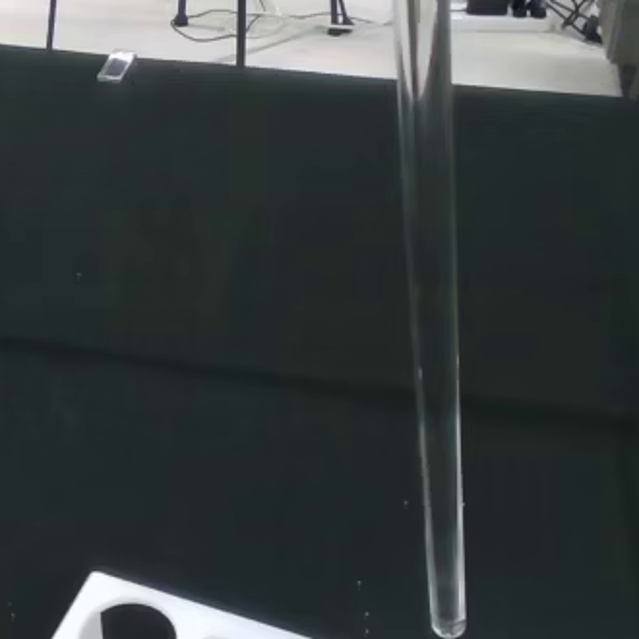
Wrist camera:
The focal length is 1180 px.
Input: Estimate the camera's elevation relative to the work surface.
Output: 40.4 centimeters
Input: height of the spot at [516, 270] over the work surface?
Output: 0.0 centimeters
